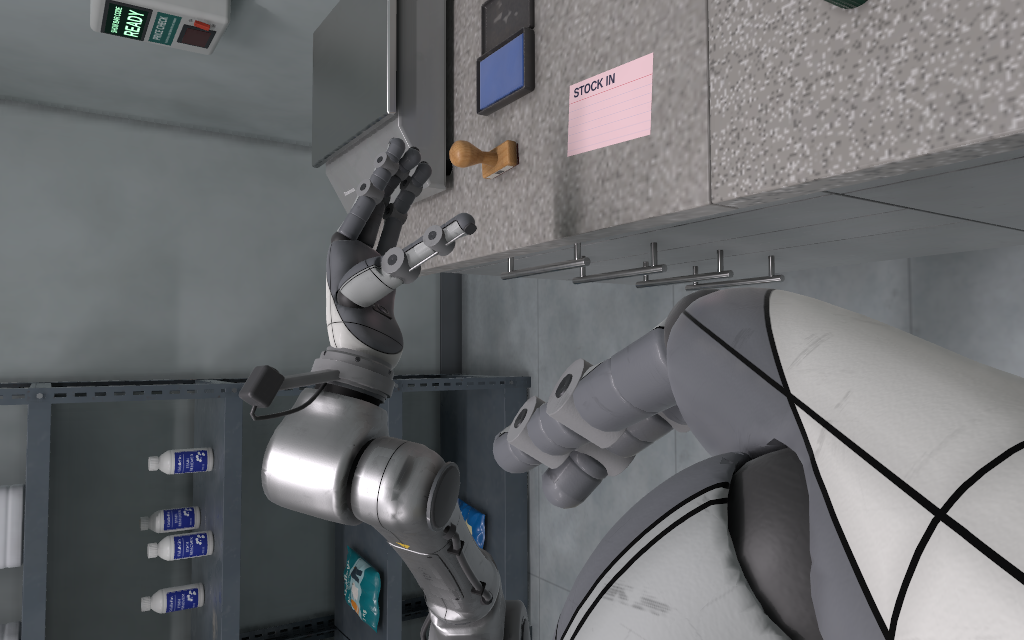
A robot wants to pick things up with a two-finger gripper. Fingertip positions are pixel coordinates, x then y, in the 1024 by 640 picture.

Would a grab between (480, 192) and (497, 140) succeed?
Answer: No

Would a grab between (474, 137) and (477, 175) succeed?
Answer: Yes

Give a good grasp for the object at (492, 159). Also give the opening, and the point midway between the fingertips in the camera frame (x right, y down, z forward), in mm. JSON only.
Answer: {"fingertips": [[472, 137], [475, 177]], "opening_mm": 49, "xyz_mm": [-45, -193, 853]}

